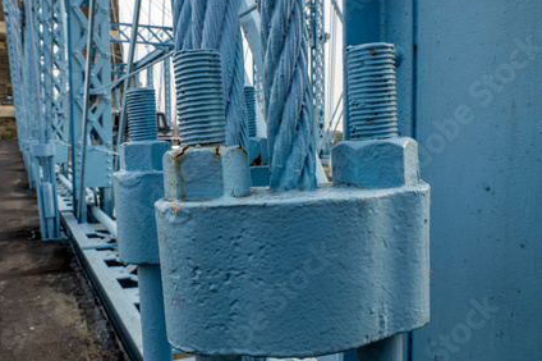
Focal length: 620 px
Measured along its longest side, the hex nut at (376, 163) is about 8.6 cm.
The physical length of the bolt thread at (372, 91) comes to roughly 9.8 cm.
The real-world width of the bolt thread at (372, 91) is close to 4.9 cm.
